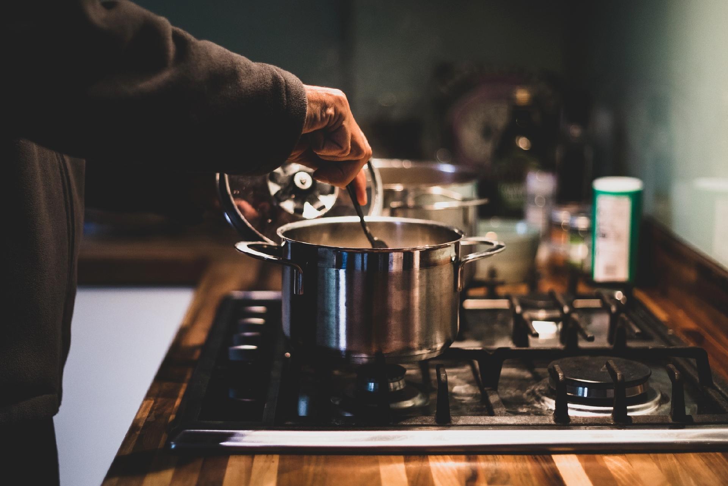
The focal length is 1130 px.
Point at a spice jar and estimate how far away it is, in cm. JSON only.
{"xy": [579, 242], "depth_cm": 179.3}
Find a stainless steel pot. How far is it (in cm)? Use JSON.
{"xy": [371, 286], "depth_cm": 117.6}
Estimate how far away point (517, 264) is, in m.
1.763
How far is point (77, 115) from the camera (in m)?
1.027
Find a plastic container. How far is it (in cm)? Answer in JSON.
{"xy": [616, 228], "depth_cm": 171.1}
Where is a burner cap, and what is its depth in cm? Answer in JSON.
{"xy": [599, 377], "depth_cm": 128.4}
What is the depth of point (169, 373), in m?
1.398
